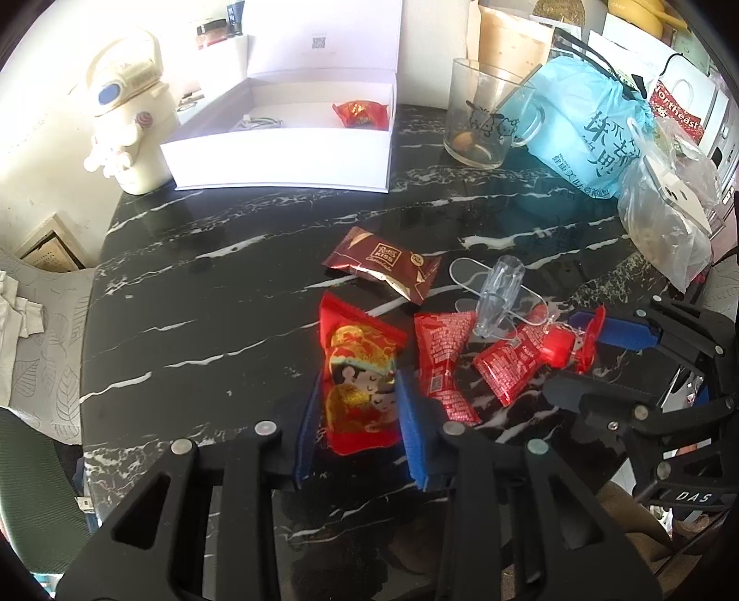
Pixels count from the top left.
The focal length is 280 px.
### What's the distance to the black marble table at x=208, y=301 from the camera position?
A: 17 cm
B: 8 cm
A

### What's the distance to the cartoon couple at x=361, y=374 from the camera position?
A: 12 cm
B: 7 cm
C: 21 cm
A

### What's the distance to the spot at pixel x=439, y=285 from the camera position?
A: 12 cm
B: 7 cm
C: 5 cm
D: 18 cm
D

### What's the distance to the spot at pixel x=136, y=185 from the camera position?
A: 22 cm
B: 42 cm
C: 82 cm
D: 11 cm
A

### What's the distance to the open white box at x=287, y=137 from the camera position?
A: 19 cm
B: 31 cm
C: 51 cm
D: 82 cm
A

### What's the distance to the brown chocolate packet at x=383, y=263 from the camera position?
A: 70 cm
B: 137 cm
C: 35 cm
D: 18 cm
D

